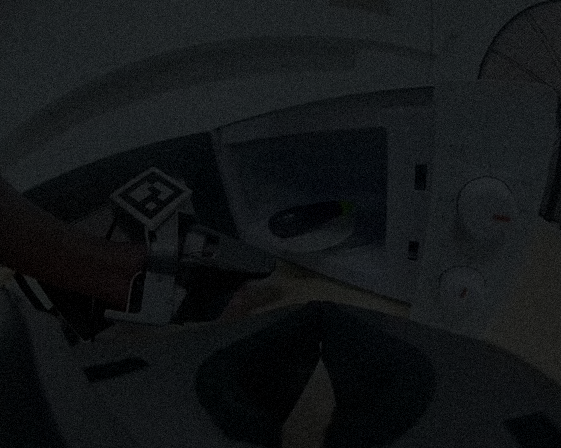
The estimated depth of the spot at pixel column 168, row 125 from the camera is 977 mm.
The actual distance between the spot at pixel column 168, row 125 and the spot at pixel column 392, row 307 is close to 1261 mm.
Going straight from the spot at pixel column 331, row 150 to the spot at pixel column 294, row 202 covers 166 mm.
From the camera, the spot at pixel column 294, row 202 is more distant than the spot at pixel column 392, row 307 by 274 mm.
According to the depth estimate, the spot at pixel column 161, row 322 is 167 mm from the camera.
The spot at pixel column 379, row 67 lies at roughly 896 mm from the camera.
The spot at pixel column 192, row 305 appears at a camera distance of 212 mm.
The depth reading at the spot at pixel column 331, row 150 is 472 mm.
